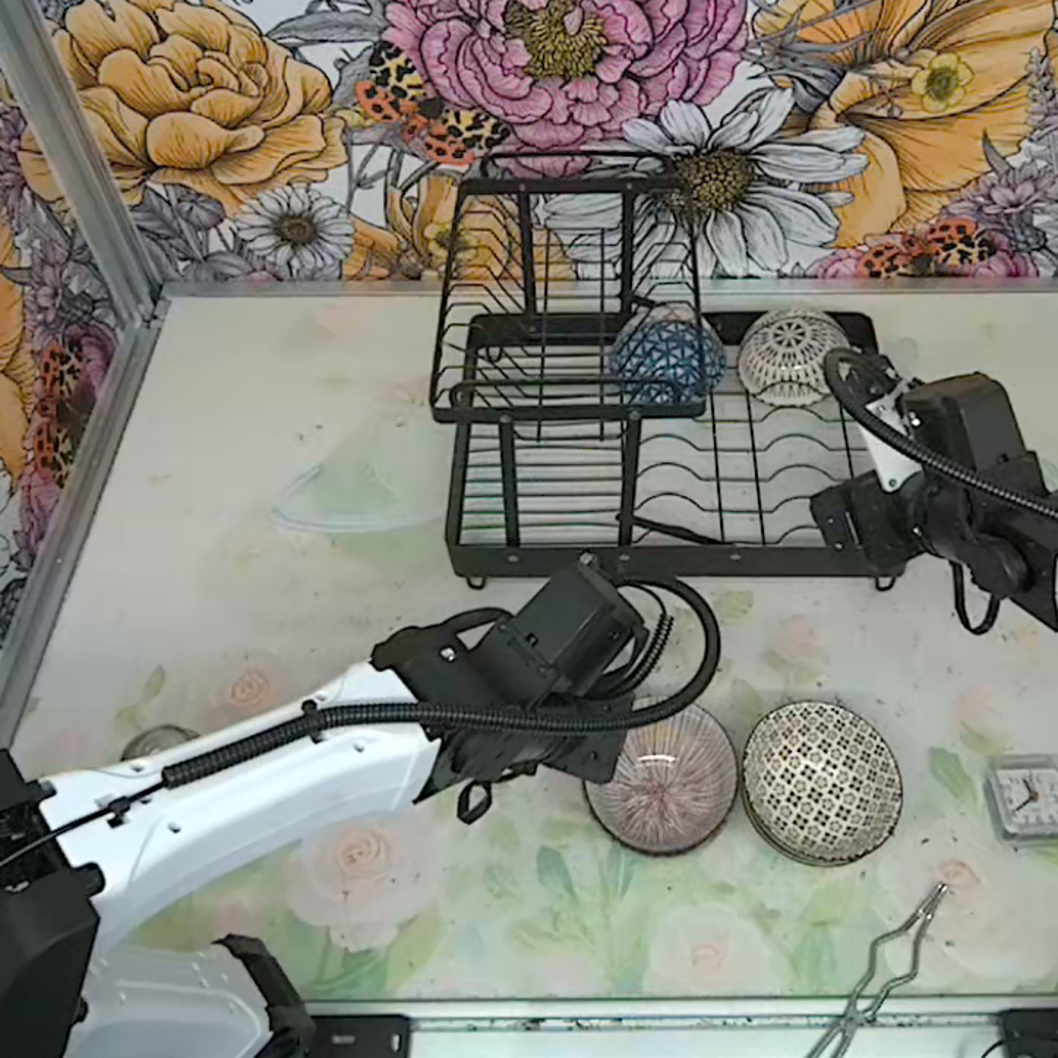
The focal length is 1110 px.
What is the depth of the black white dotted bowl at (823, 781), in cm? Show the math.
Physical span: about 12.0 cm
Edge pixels: (823, 697), (823, 865)
Apparent span = 865 - 697 = 168 px
Distance = focal length * physical span / apparent span = 1110 * 12.0 / 168 = 79.3 cm
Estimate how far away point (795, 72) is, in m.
1.073
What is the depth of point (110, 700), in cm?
93.3
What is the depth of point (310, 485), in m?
1.076
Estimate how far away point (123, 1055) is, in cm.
54.9
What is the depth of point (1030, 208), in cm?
120.7
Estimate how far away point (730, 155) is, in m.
1.154
